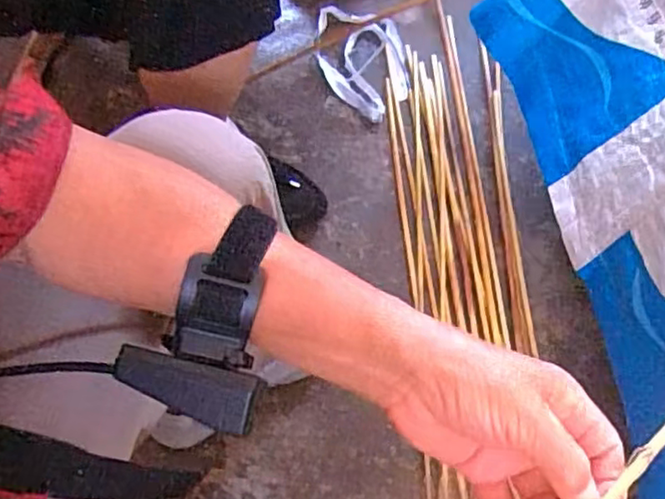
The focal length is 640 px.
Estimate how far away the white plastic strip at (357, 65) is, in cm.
95.7
